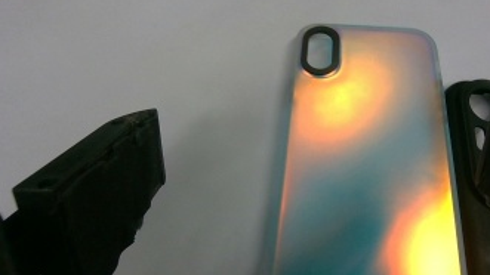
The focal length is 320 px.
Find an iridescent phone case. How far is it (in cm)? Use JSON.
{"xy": [369, 223], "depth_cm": 13.1}
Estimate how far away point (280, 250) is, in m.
0.129
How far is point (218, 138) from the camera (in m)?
0.156
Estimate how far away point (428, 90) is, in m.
0.164
